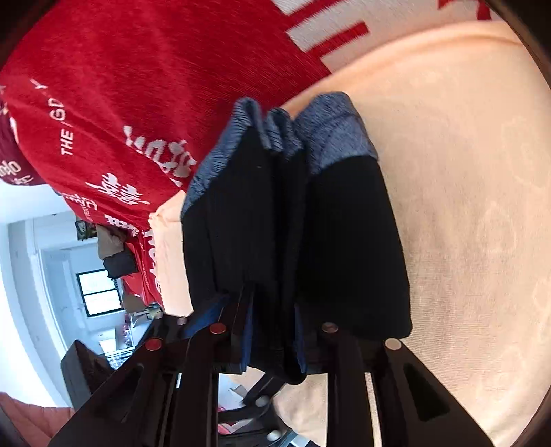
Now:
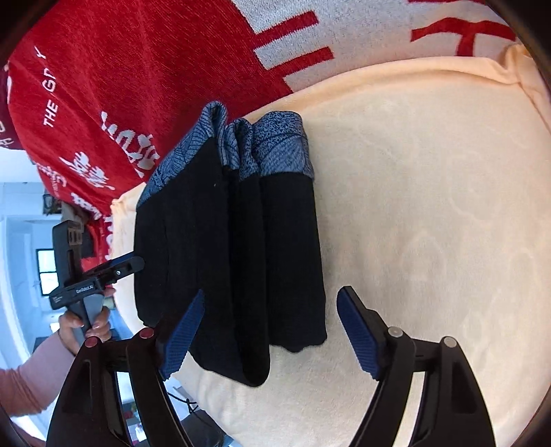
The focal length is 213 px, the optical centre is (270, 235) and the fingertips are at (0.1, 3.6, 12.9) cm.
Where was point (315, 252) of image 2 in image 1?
[392, 237]
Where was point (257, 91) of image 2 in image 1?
[295, 76]
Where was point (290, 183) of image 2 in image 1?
[359, 167]
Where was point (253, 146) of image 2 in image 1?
[307, 133]
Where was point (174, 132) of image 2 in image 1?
[210, 133]
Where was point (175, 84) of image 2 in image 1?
[205, 80]
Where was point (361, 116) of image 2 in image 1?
[408, 89]
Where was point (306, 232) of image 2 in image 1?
[380, 217]
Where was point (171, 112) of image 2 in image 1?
[204, 111]
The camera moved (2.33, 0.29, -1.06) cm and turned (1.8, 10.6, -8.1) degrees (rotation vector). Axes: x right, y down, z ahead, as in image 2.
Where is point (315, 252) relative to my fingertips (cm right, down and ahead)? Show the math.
Same point in image 1: (392, 237)
Lens distortion: too large to triangulate
Estimated depth ≈ 13.0 cm
Right of the camera = (x − centre x) × depth / focal length = (315 − 270) × 13.0 / 213 = 2.7 cm
Down from the camera = (y − centre y) × depth / focal length = (252 − 235) × 13.0 / 213 = 1.0 cm
Offset = (right, down, depth) − fingertips = (2.7, 1.0, 13.0) − (0.1, 3.6, 12.9) = (2.6, -2.6, 0.1) cm
Between the fingers? no
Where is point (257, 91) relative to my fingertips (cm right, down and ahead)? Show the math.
Same point in image 1: (295, 76)
Lens distortion: too large to triangulate
Estimated depth ≈ 15.3 cm
Right of the camera ≈ -1.1 cm
Down from the camera ≈ -12.5 cm
Offset = (right, down, depth) − fingertips = (-1.1, -12.5, 15.3) − (0.1, 3.6, 12.9) = (-1.2, -16.1, 2.4) cm
Between the fingers? no
